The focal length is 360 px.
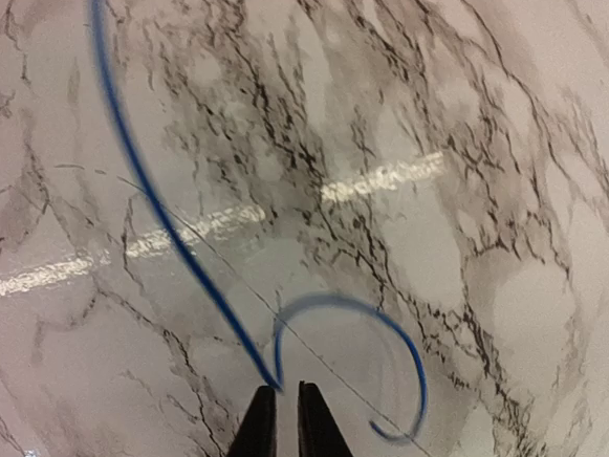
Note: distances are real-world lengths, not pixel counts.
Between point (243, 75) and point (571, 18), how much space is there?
0.154 m

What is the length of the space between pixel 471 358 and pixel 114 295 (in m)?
0.137

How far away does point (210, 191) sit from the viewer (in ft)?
0.385

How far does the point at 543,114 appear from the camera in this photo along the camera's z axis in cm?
11.9

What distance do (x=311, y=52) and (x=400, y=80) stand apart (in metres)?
0.033

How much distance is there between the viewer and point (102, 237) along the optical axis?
11.7 cm

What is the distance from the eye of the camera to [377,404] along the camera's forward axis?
0.125 meters

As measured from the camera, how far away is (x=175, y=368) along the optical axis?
0.121 metres

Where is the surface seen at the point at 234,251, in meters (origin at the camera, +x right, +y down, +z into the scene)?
(-0.023, 0.008, 0.119)

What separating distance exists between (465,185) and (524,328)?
2.55 inches

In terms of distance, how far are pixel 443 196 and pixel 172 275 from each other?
9.8cm

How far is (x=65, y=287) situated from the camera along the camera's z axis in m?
0.118

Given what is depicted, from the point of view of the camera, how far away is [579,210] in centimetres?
12.3

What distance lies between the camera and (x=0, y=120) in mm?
112

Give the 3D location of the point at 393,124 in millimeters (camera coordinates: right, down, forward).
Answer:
(31, -35, 118)

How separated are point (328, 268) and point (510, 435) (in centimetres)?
12.0

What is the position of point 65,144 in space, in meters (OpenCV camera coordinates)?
(-0.091, -0.032, 0.114)

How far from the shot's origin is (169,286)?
119mm
